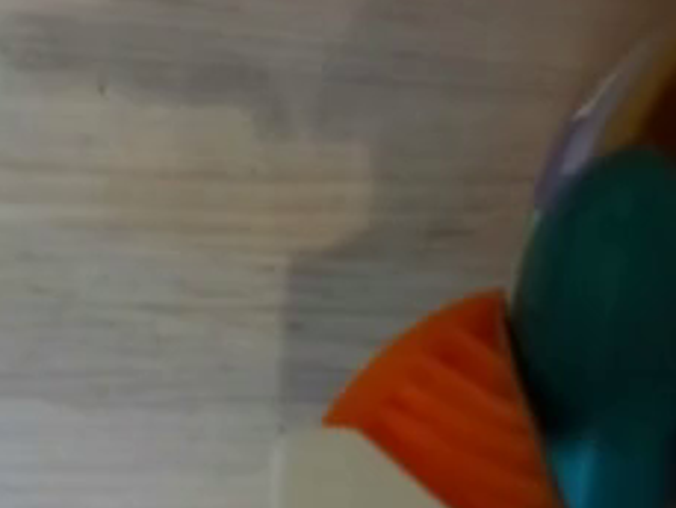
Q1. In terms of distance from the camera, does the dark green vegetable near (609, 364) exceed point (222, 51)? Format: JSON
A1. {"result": false}

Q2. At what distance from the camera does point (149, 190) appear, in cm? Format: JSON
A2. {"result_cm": 29.5}

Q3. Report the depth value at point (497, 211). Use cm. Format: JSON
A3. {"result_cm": 30.4}

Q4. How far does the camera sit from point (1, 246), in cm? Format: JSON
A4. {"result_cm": 29.1}

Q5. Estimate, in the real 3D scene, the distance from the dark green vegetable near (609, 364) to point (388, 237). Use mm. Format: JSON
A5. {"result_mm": 145}

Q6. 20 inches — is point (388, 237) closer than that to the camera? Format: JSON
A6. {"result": true}

